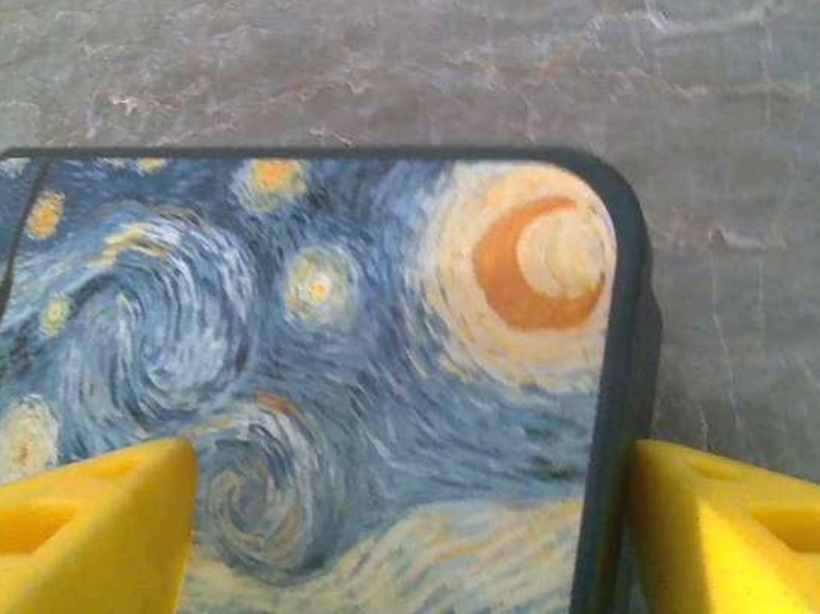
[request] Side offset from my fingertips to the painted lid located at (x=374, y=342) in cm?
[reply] Left 0.6 cm
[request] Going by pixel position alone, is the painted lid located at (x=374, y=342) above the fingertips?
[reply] Yes
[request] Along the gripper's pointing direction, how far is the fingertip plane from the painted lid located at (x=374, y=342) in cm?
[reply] About 0.8 cm
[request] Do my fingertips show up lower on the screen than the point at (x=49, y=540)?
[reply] No
